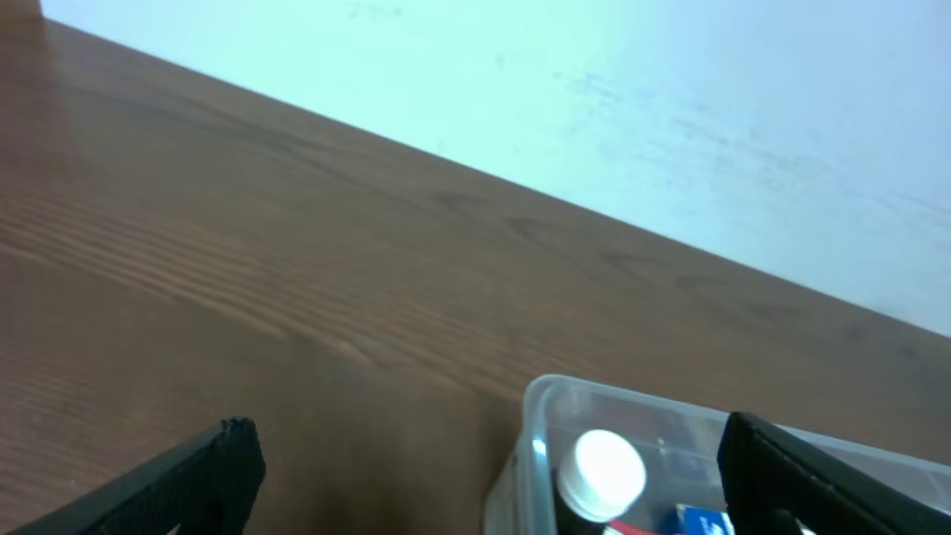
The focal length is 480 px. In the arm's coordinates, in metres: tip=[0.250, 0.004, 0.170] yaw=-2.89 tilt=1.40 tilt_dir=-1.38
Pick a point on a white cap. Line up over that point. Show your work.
White cap: at (605, 470)
Going straight down, the gripper lands: below the picture
Gap right in the picture: about 0.075 m
Gap up in the picture: about 0.045 m
Picture right, in the arm's axes = (cos(yaw), sin(yaw)) = (cos(-2.89), sin(-2.89)) = (-0.969, -0.249)
Picture up, in the arm's axes = (-sin(yaw), cos(yaw)) = (0.249, -0.969)
Move = gap right * picture right + gap up * picture up = 0.075 * (-0.969, -0.249) + 0.045 * (0.249, -0.969) = (-0.061, -0.062) m
Target = tip + move = (0.250, 0.004) + (-0.061, -0.062) = (0.189, -0.058) m
Distance to move = sqrt((-0.061)^2 + (-0.062)^2) = 0.087 m
Lined up already (within 0.02 m)? 0.087 >= 0.02, so no
